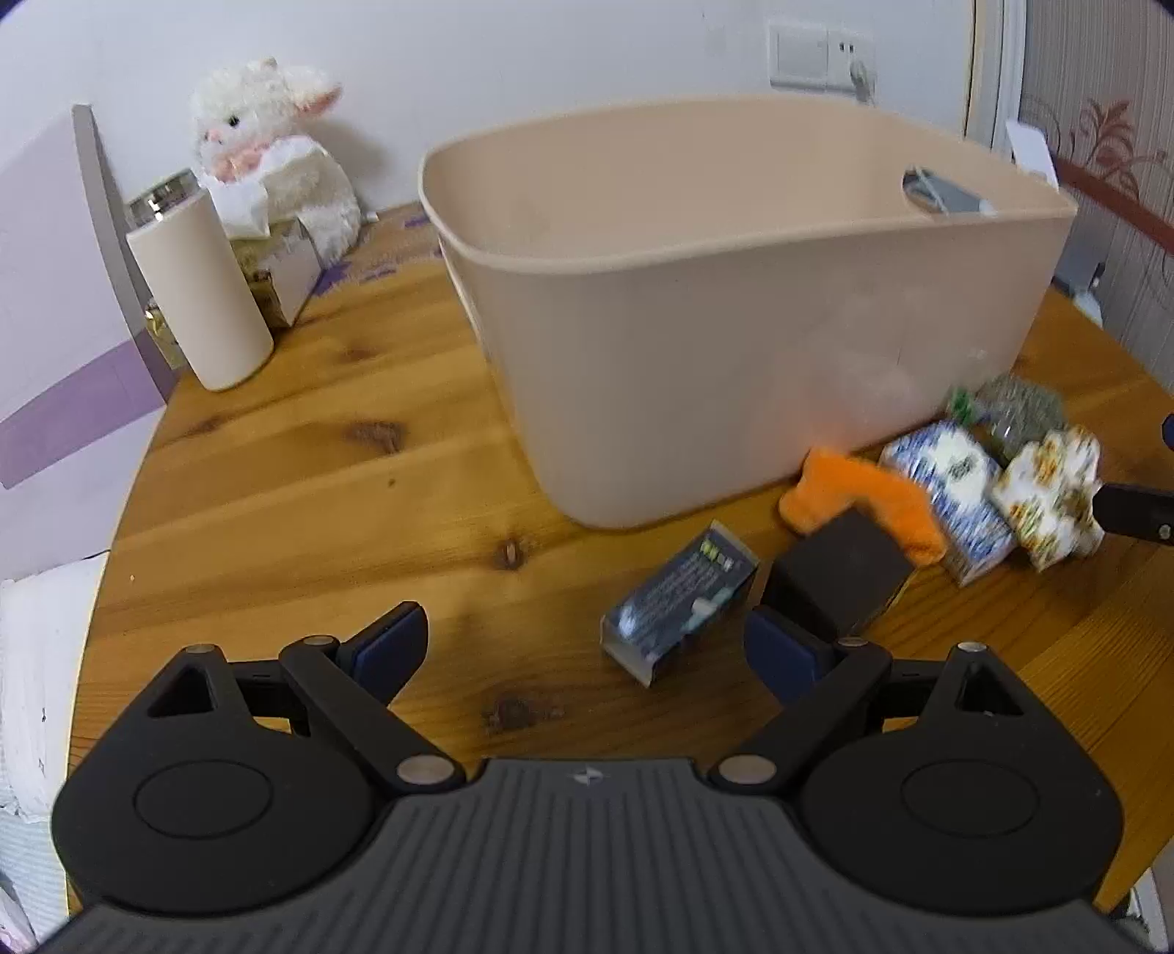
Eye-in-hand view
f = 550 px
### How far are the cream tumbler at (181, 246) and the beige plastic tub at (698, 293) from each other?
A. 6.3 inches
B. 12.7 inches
B

